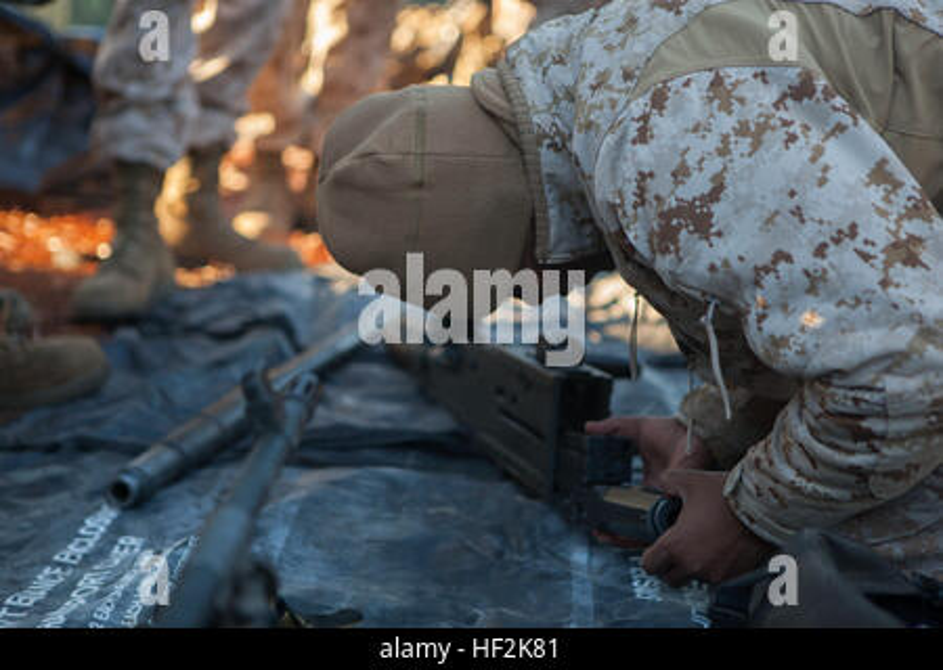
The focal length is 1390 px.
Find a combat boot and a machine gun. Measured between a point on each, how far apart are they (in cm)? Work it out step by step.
Combat boot: at (128, 254), depth ≈ 265.7 cm
Machine gun: at (543, 432), depth ≈ 169.1 cm
Offset across the image ≈ 79.3 cm
Depth offset = 265.7 - 169.1 = 96.6 cm
Distance = sqrt(offset across the image^2 + depth offset^2) = sqrt(79.3^2 + 96.6^2) = 125.0 cm
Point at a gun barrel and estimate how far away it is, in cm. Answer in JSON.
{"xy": [216, 426], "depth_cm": 182.0}
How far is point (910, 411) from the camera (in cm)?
120.3
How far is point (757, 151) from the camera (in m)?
1.21
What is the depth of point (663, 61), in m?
1.25
